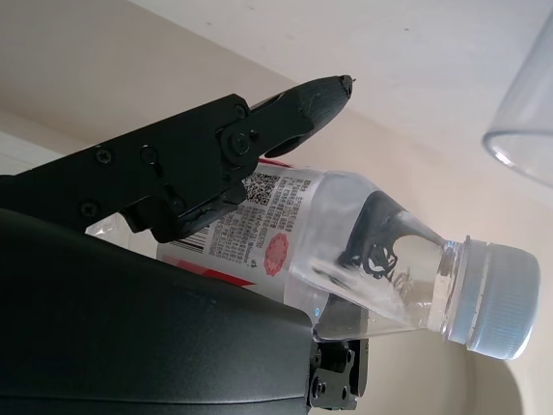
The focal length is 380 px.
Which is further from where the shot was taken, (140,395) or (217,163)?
(217,163)

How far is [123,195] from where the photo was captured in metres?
0.079

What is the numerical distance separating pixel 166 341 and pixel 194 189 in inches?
1.46

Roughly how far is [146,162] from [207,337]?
0.039m

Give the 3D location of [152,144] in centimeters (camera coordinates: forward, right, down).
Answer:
(8.3, -2.7, -1.4)

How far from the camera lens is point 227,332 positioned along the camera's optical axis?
7.0cm

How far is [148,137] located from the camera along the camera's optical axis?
8.3 cm

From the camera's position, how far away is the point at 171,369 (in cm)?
6.2

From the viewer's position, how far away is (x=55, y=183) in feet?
0.236

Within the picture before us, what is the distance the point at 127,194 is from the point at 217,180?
0.068 ft

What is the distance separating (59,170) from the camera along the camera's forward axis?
7.2cm

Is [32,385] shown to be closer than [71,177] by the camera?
Yes

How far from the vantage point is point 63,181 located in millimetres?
73

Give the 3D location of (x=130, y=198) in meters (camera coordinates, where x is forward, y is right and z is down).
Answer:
(0.080, -0.030, -0.002)

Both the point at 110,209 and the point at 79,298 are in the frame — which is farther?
the point at 110,209

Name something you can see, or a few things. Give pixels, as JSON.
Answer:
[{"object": "bottle", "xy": [356, 251]}]

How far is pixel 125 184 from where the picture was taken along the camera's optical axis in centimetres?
7.9
